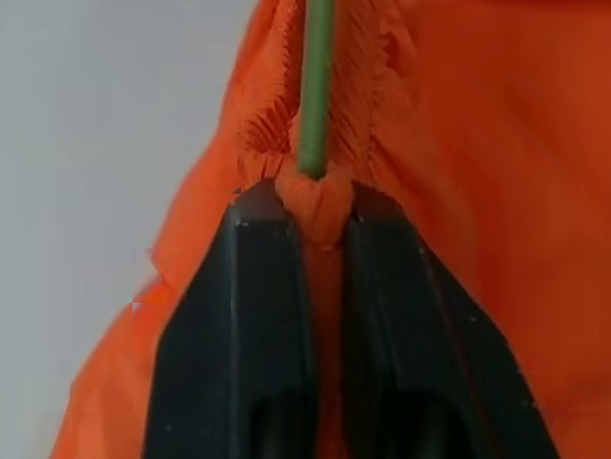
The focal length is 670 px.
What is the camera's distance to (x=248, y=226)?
2.99 inches

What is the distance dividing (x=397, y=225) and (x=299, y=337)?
0.068 ft

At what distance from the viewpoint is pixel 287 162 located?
9.1 centimetres

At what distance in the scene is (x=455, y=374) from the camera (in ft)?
0.216

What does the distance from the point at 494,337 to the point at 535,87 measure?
0.184m

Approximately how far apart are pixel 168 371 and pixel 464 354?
29mm

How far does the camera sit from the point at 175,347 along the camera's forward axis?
0.067 meters

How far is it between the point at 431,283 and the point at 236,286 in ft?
0.068

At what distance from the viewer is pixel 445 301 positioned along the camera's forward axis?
73 mm

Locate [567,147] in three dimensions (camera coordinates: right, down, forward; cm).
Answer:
(8.6, -2.7, 22.7)

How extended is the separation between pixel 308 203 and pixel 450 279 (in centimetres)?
1.9

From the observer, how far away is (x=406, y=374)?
65 mm

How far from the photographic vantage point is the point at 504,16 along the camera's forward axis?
0.786 ft

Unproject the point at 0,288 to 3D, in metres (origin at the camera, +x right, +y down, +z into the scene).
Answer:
(-0.141, 0.028, 0.303)

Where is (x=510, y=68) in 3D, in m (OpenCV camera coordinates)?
(0.071, -0.056, 0.237)

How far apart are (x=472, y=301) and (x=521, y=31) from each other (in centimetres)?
19.1

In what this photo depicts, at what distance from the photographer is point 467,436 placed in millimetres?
62

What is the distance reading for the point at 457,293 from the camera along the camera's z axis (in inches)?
2.93
